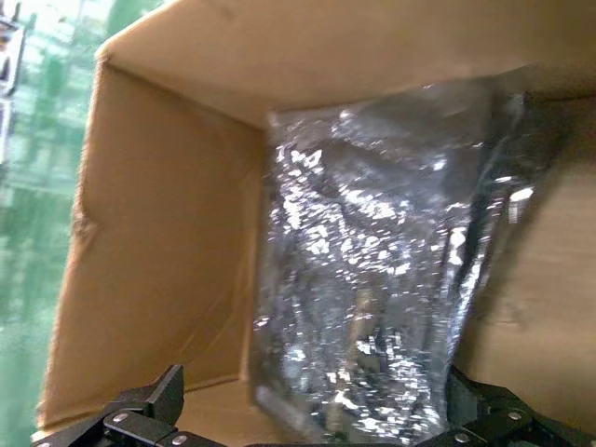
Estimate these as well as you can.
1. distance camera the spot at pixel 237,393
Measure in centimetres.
I'd estimate 30.6 cm.
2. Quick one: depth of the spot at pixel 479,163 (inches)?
The depth is 7.4 in.
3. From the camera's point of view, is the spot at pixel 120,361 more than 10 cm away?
Yep
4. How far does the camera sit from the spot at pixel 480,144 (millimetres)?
It's about 187 mm away.
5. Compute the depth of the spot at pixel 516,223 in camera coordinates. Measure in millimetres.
Estimated at 207 mm.
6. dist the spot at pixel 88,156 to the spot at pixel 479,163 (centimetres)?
Close to 22.7 cm.
